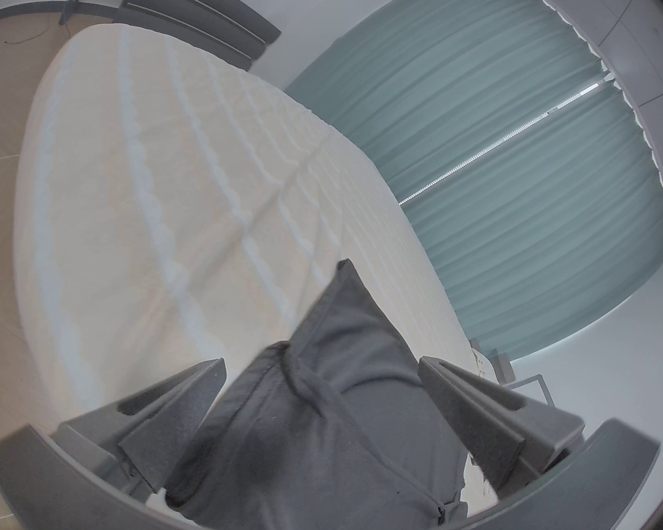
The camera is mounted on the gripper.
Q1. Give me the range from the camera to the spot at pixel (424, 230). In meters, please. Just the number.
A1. 1.546

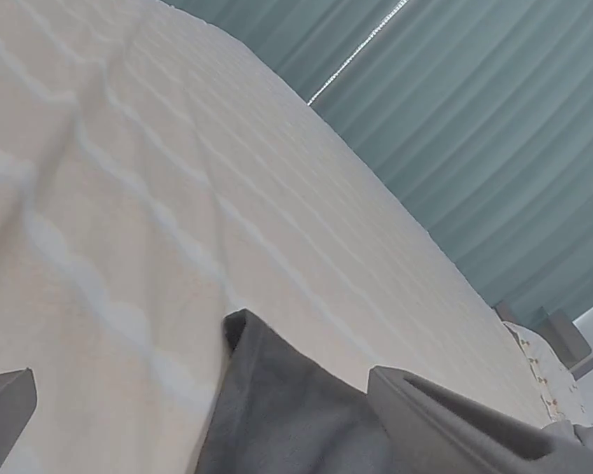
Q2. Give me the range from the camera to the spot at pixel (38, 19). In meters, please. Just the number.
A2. 0.235

